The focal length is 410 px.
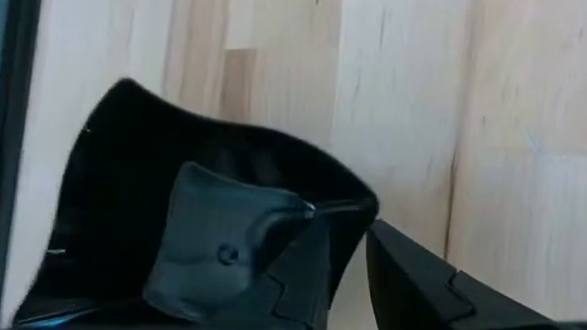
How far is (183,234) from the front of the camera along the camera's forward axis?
0.127 m

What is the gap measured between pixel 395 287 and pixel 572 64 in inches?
3.39

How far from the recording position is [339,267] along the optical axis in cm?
11.7

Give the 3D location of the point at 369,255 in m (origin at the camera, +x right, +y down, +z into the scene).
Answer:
(0.019, 0.022, 0.098)

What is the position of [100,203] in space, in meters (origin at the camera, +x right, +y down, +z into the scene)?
(-0.058, 0.012, 0.125)

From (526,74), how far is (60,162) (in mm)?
177

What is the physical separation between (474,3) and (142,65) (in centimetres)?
12.3

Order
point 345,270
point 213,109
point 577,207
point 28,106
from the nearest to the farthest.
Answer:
1. point 577,207
2. point 345,270
3. point 213,109
4. point 28,106

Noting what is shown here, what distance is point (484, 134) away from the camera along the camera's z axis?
0.118 meters

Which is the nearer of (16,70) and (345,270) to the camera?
(345,270)

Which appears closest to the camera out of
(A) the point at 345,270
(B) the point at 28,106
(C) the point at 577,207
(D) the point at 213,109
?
(C) the point at 577,207

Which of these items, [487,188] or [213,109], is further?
[213,109]

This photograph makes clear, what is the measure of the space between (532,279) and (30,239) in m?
0.189

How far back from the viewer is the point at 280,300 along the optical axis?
0.210ft

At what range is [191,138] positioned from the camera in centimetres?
12.7

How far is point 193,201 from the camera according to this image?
127 mm

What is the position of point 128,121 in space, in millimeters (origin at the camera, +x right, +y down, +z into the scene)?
(-49, -13, 125)

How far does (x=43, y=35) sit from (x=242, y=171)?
12.8cm

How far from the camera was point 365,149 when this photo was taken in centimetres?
13.0

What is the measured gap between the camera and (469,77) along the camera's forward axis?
12.1cm

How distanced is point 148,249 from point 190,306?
0.87 inches

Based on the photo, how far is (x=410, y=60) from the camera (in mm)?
128

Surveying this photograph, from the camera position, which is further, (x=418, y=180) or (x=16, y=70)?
(x=16, y=70)
